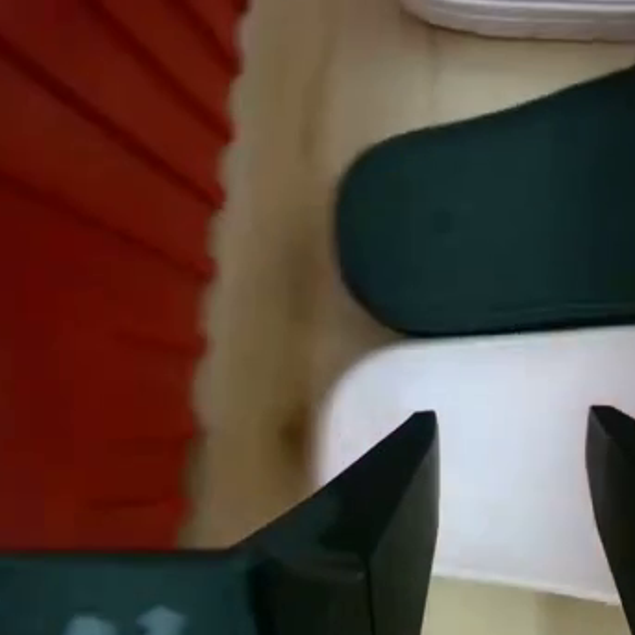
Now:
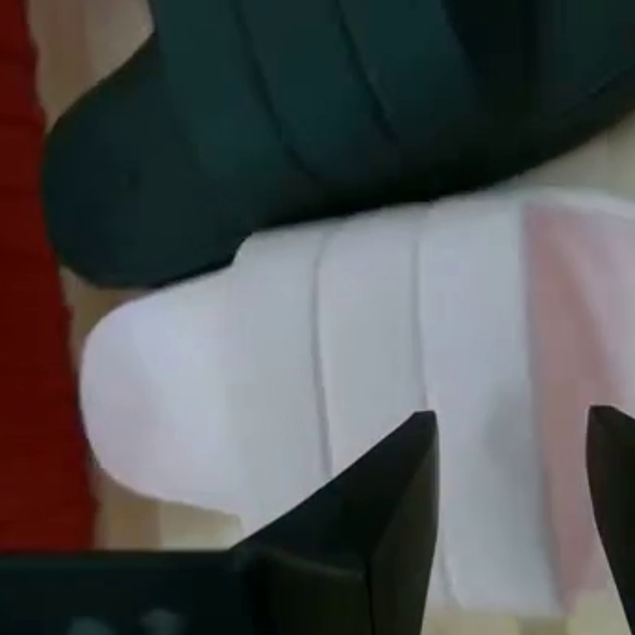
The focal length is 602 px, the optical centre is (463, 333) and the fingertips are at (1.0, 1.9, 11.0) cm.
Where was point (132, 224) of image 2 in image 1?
[434, 265]
